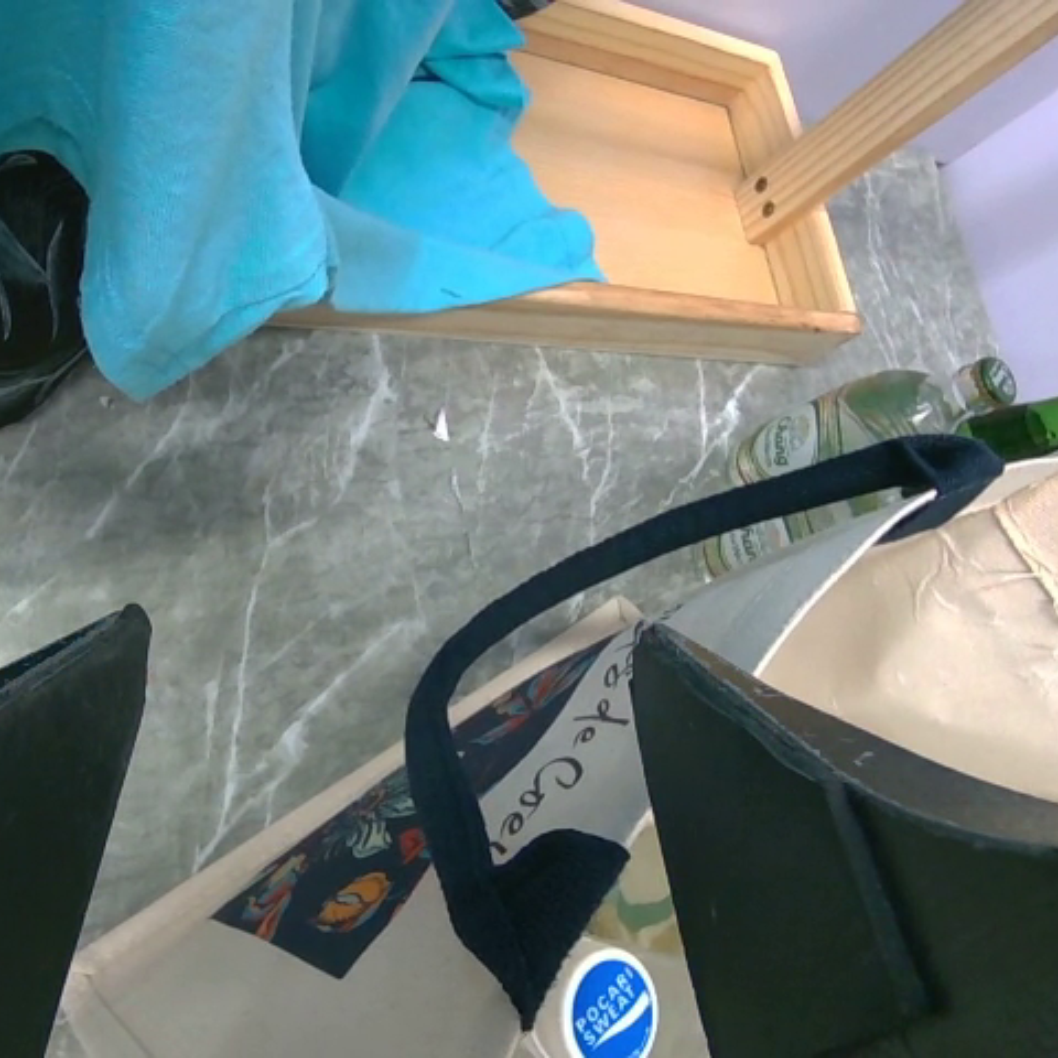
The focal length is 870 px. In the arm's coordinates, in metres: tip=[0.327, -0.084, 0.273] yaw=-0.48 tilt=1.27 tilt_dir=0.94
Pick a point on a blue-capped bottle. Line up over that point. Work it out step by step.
Blue-capped bottle: pixel (611, 1006)
Spot straight below the gripper: (141, 760)
Error right in the picture ≈ 0.086 m
Error up in the picture ≈ -0.069 m
Picture right, in the arm's axes = (cos(yaw), sin(yaw)) = (cos(-0.48), sin(-0.48)) = (0.887, -0.462)
Picture up, in the arm's axes = (-sin(yaw), cos(yaw)) = (0.462, 0.887)
Move = error right × picture right + error up × picture up = 0.086 × (0.887, -0.462) + (-0.069) × (0.462, 0.887) = (0.044, -0.101) m
Goal = tip + move = (0.327, -0.084) + (0.044, -0.101) = (0.371, -0.185) m
Length of the move = √(0.044² + (-0.101)²) = 0.110 m
Lined up before the move (within 0.02 m)? 0.110 ≥ 0.02, so no
